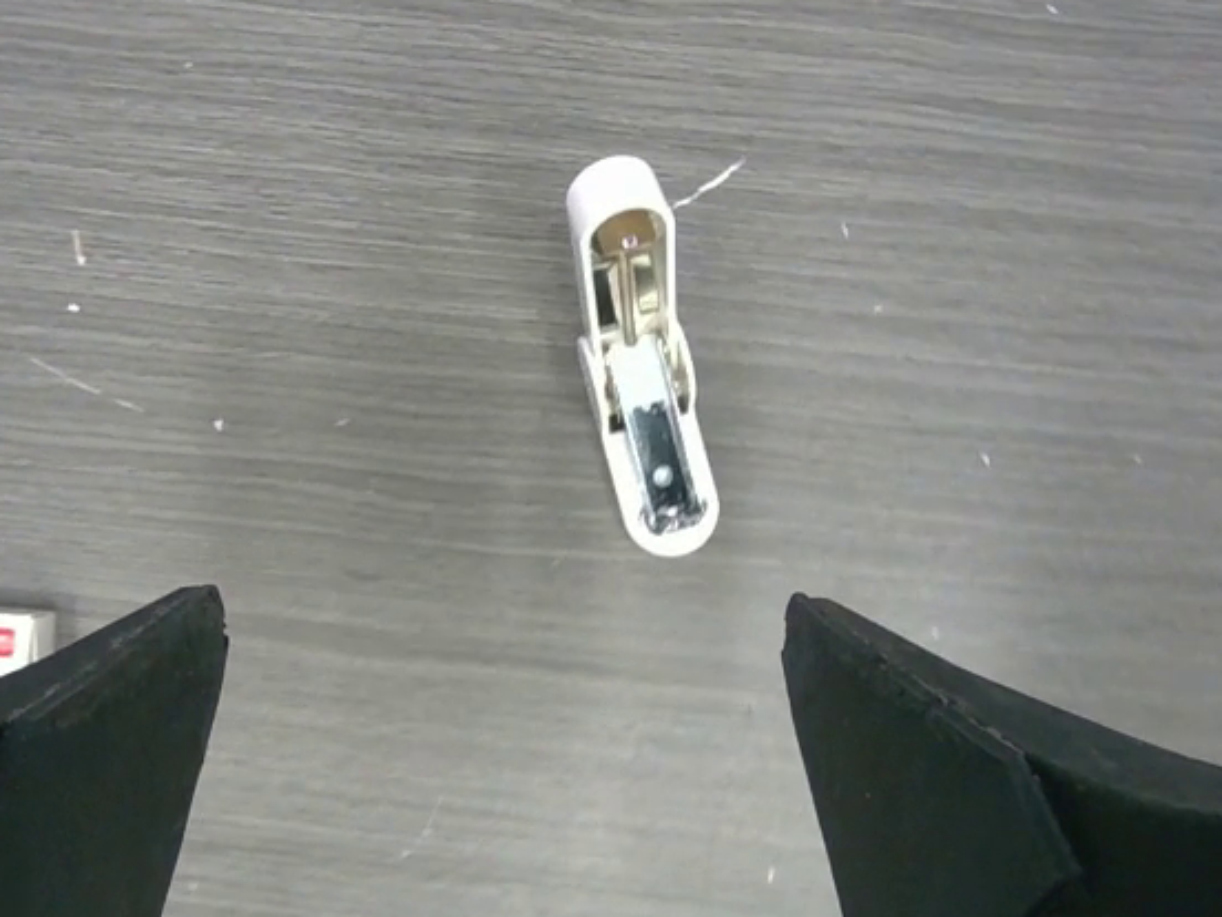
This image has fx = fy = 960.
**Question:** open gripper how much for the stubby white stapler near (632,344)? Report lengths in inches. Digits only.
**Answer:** 1.1

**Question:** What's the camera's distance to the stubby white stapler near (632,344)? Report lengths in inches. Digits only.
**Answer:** 10.0

